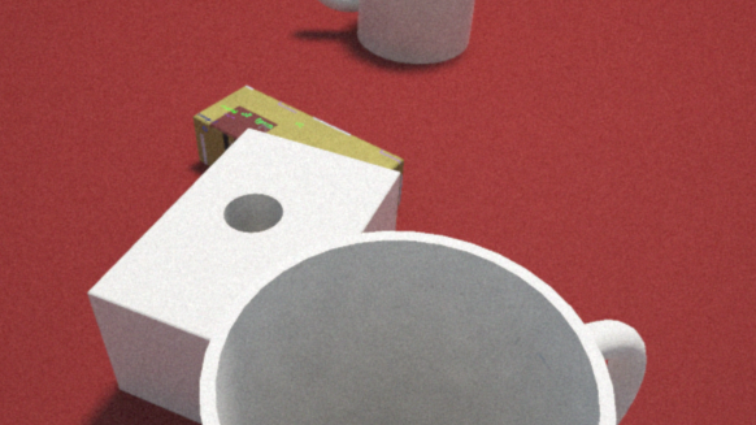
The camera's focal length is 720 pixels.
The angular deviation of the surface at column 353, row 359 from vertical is 0°.
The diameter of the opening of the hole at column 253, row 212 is 0.022m.
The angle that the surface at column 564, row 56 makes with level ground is 0°.
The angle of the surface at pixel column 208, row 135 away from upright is 0°.
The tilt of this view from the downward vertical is 49°.
